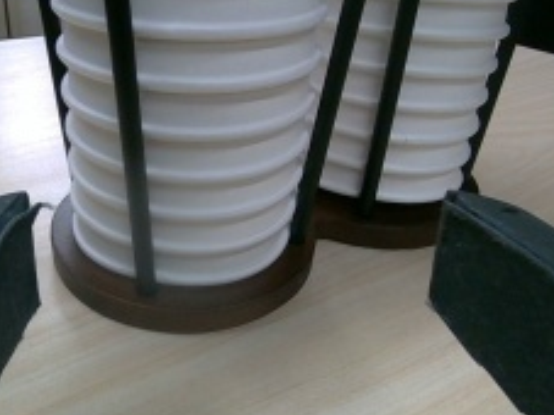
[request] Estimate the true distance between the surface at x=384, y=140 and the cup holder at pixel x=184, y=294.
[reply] About 9.9 cm.
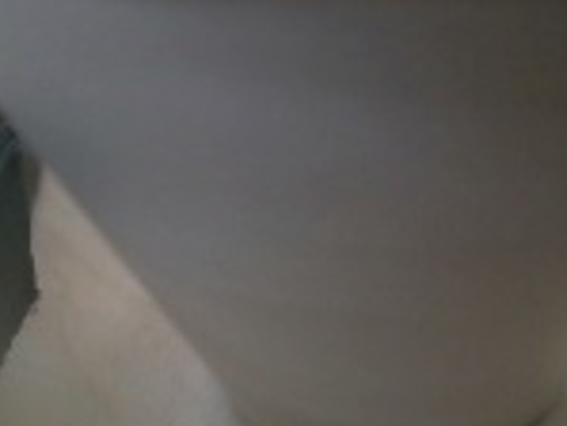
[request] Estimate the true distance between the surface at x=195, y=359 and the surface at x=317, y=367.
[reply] About 5.3 cm.
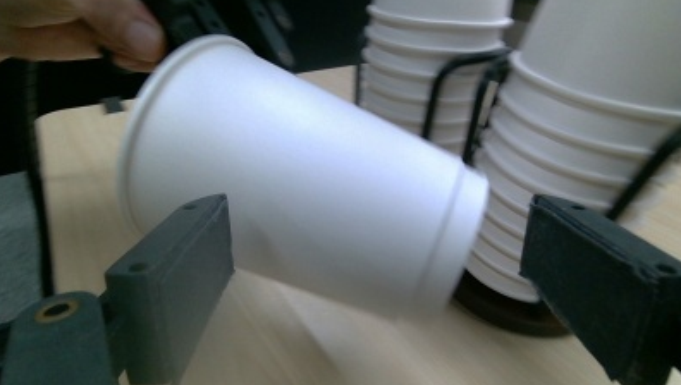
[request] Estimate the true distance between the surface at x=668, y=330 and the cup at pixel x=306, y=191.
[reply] About 9.2 cm.
